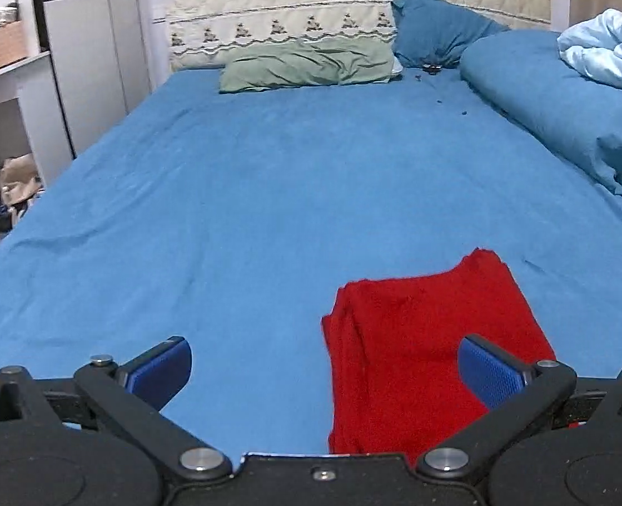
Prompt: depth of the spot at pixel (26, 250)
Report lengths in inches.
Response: The spot at pixel (26, 250) sits about 24.0 inches away.

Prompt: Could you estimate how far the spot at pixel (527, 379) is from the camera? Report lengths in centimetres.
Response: Approximately 9.3 centimetres.

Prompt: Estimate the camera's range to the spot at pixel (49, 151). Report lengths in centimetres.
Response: I'd estimate 110.4 centimetres.

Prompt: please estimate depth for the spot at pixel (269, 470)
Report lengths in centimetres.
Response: The spot at pixel (269, 470) sits about 6.0 centimetres away.

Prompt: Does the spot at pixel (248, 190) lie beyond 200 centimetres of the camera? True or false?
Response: false

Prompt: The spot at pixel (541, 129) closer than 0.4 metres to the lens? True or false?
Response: false

